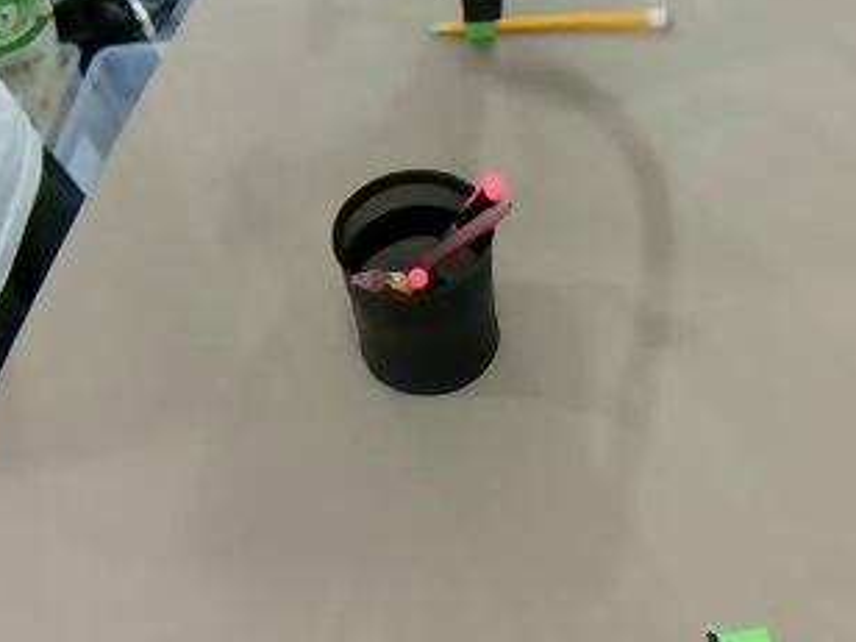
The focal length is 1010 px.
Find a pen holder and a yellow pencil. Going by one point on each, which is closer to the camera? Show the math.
Pen holder: at (432, 337), depth ≈ 52.3 cm
Yellow pencil: at (654, 18), depth ≈ 70.6 cm
Comparison: 52.3 < 70.6
Closer to the camera: pen holder
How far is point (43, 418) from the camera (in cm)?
59.2
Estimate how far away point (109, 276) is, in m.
0.642
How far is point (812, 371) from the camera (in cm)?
55.9
